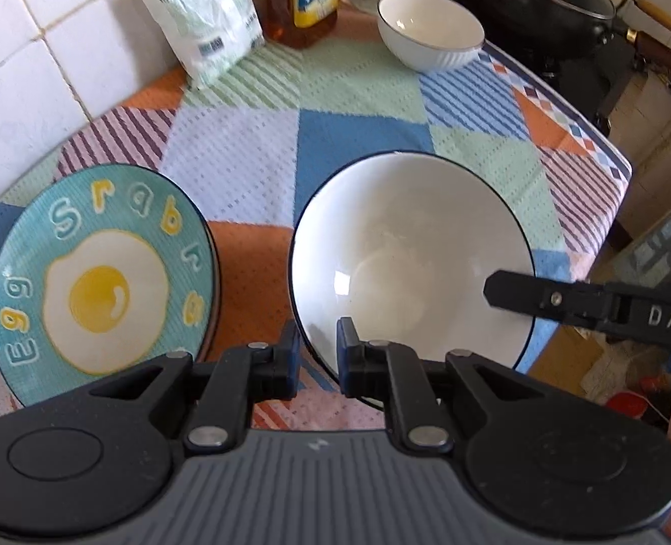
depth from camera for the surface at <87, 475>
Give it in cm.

The surface at <87, 475> sits about 4.7cm away.

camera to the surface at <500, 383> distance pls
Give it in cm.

Somewhere near 8.4cm.

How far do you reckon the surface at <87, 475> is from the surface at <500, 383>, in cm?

Approximately 9.0cm.

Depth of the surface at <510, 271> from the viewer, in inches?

It's 6.0in away.

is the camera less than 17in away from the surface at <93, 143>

yes

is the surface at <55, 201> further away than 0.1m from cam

yes

